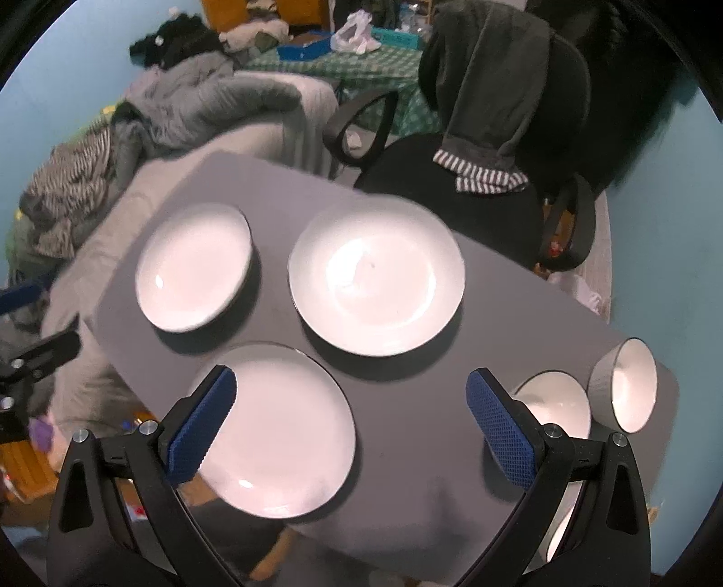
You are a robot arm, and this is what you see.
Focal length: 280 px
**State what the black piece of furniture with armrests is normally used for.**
sitting on

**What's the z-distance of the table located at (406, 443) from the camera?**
23.5 centimetres

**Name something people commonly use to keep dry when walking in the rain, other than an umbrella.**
a raincoat

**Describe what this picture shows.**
A robot gripper with blue pads is held over a grey table set with white plates and cups, with a black office chair and a cloth-strewn couch or bed behind it.

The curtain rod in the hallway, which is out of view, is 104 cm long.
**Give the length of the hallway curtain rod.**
104 cm

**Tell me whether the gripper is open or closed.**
open

